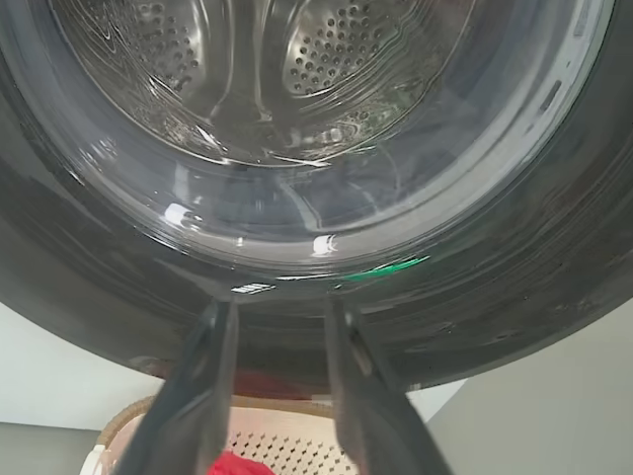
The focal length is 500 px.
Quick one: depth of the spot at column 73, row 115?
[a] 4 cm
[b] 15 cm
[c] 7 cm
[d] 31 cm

d

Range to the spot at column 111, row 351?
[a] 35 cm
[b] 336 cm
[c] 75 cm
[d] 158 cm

a

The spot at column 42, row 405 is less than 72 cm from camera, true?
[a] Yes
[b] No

a

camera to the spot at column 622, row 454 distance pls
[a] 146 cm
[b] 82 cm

b

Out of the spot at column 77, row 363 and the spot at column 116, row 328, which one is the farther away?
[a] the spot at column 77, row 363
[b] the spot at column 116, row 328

a

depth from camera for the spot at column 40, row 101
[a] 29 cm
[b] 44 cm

a

